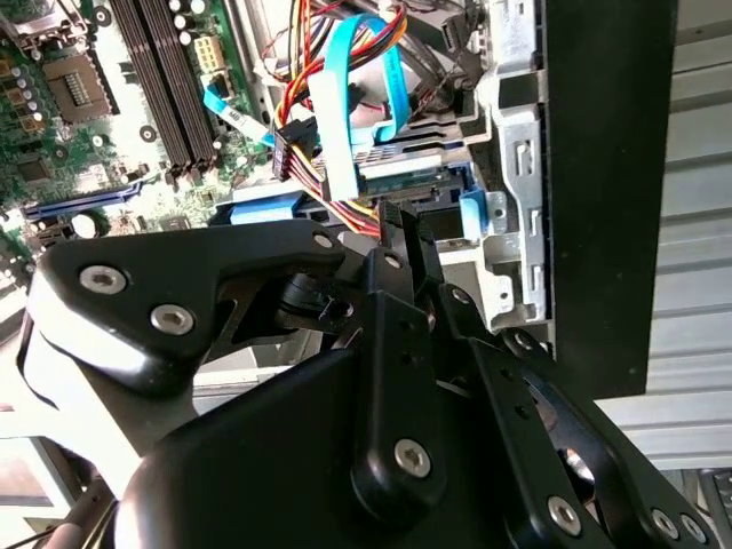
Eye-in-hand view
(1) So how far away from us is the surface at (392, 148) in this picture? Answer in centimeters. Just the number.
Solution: 21.0
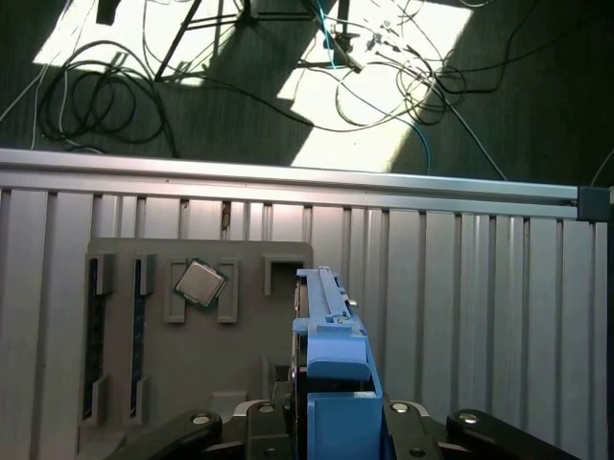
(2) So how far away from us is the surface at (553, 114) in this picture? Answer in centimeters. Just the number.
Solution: 134.5
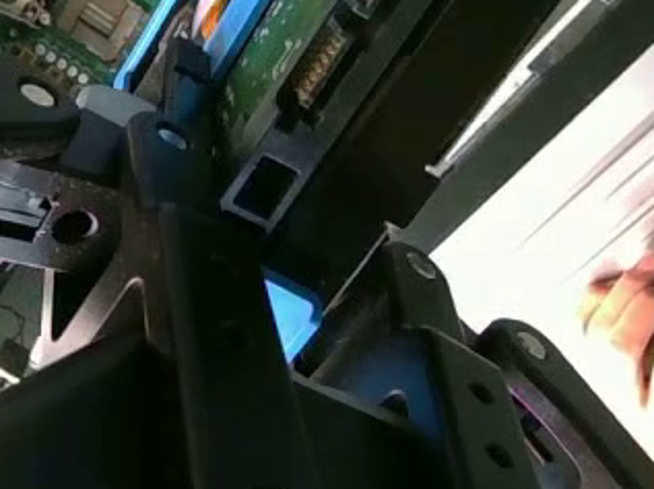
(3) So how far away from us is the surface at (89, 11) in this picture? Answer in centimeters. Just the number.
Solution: 43.5
